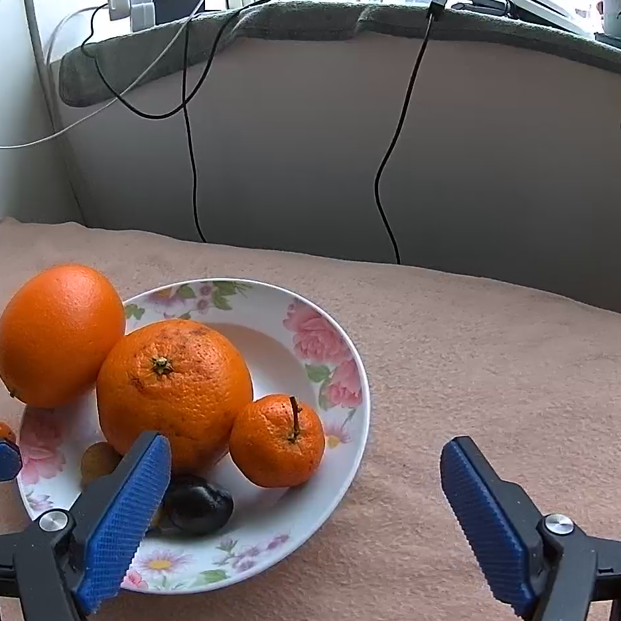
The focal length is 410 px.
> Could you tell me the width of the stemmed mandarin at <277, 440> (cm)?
3.7 cm
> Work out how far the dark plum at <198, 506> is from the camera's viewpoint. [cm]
14.6 cm
